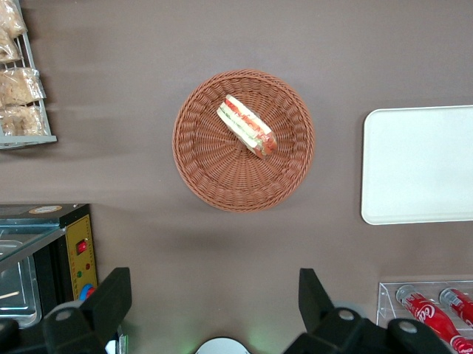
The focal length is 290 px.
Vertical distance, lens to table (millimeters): 652
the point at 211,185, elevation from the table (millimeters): 24
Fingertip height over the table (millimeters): 501
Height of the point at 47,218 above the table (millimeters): 118
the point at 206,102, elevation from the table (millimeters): 28
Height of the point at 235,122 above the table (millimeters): 98
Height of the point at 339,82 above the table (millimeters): 0
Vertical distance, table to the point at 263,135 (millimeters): 133
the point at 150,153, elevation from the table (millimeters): 0
